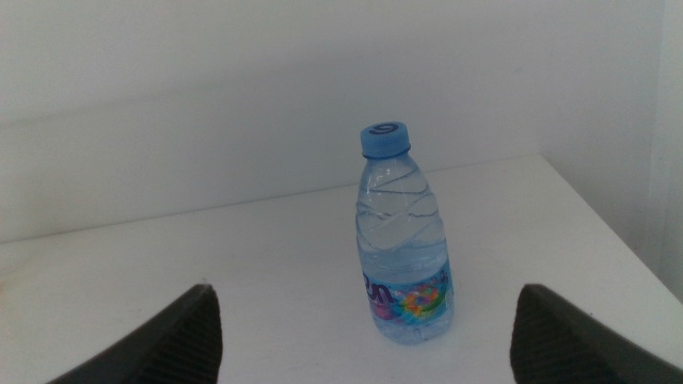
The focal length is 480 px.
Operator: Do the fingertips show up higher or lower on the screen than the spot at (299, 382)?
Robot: higher
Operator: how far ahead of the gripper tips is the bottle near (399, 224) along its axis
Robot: approximately 20.0 centimetres
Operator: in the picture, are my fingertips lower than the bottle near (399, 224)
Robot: yes
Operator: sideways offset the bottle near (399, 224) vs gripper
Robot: right: 3.2 centimetres
